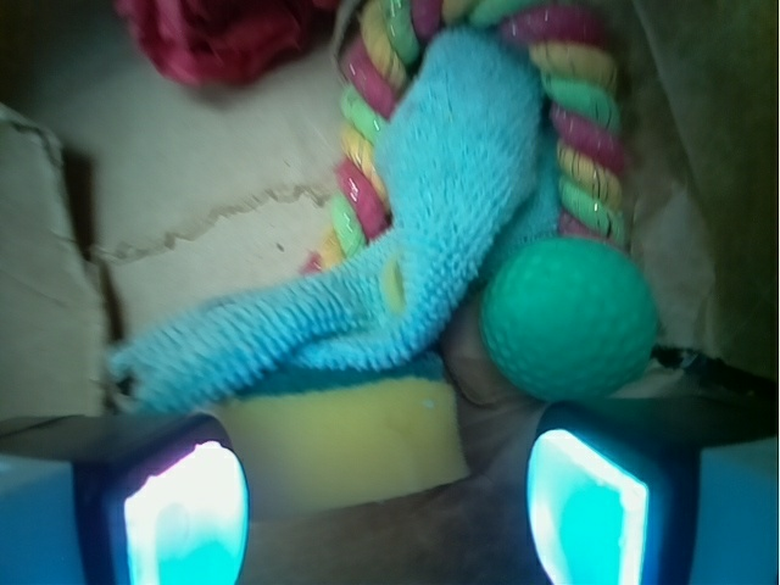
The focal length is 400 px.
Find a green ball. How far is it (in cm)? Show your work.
Position in the image: (569, 317)
Opposite edges: (482, 319), (657, 319)
Size in pixels = 657 - 482 = 175 px
Physical size: about 3.6 cm
Distance from the camera = focal length * physical size / size in pixels = 400 * 3.6 / 175 = 8.2 cm
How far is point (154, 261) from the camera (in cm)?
13.1
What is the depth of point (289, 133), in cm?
13.1
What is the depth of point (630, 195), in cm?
10.6
